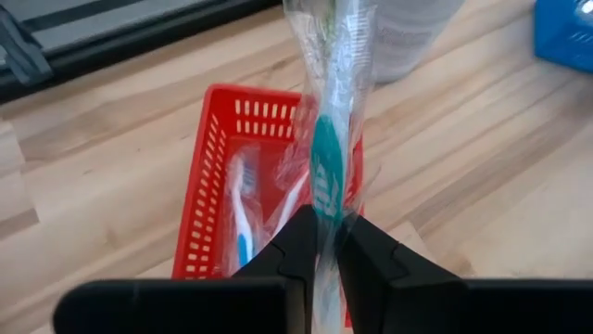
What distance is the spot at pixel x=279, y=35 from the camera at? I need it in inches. Looks like 11.9 in.
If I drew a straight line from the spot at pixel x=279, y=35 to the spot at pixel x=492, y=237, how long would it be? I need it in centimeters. approx 27.8 cm
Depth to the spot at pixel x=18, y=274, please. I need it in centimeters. 20.9 cm, roughly.
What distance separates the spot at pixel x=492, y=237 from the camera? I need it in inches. Close to 10.4 in.
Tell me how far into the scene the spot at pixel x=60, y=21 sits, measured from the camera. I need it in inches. 10.5 in from the camera.
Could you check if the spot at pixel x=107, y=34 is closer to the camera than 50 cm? yep
